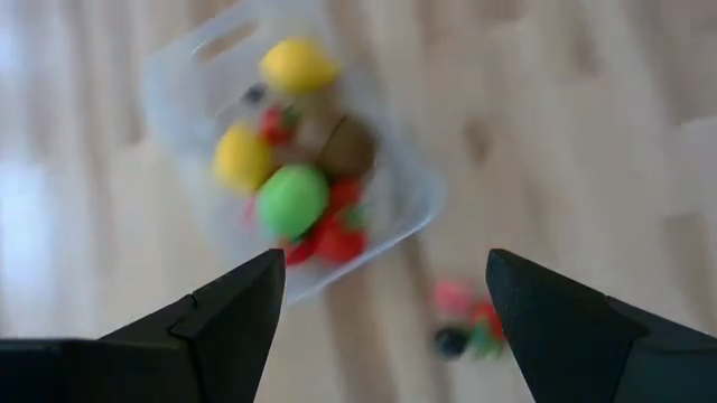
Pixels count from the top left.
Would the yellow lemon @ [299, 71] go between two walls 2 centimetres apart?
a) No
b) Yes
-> a)
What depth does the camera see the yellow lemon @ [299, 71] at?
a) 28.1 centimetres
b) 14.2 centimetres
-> a)
